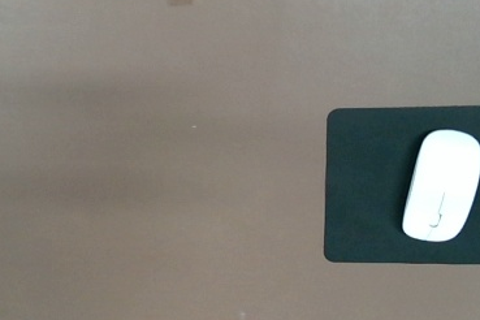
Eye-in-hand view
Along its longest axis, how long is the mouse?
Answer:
around 11.3 cm
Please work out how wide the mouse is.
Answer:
around 6.0 cm
